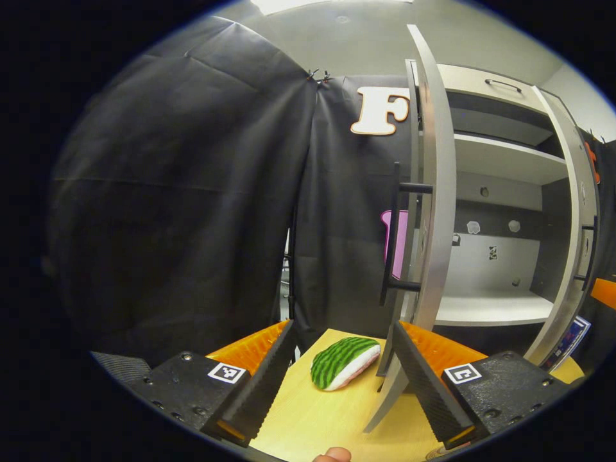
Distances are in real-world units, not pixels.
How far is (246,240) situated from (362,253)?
406 mm

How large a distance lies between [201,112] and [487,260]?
0.97m

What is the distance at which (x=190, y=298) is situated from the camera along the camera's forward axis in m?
0.42

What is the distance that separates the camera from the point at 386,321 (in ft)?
2.23

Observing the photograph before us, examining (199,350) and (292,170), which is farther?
(292,170)

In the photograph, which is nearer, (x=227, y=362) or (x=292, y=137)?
(x=227, y=362)

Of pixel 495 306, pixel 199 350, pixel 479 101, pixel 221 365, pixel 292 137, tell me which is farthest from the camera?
pixel 292 137

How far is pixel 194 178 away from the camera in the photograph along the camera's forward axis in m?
0.43

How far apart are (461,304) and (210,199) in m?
0.71

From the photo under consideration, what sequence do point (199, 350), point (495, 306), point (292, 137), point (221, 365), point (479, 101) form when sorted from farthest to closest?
1. point (292, 137)
2. point (199, 350)
3. point (495, 306)
4. point (479, 101)
5. point (221, 365)

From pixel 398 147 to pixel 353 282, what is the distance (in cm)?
59.1

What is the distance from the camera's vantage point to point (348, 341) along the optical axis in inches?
20.41

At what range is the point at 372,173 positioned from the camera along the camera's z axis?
68.2 centimetres

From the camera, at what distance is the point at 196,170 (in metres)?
0.43

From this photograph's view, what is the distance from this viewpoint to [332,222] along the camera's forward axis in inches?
30.40

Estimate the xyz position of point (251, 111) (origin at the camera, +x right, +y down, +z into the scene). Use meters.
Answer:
(-0.198, -0.422, 0.530)

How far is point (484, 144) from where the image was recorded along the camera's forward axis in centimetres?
29.3

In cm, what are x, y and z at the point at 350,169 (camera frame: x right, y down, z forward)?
(15.2, -26.4, 72.2)

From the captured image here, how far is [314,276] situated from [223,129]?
64.6cm

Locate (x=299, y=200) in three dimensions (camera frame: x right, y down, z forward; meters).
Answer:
(-0.035, -0.130, 0.766)

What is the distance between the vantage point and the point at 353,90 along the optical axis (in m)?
0.71

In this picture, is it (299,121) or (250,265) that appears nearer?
(250,265)

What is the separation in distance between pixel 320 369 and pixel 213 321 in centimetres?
31.8
